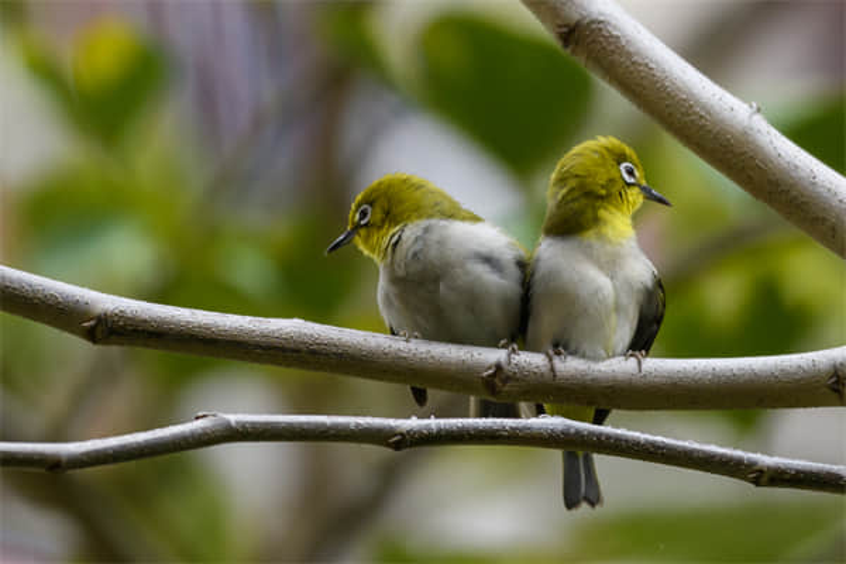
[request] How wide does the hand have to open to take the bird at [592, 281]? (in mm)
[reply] 38 millimetres, roughly.
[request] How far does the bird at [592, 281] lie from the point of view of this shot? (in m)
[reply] The camera is 0.420 metres from the bird at [592, 281].
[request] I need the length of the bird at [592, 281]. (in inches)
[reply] About 4.1 inches.
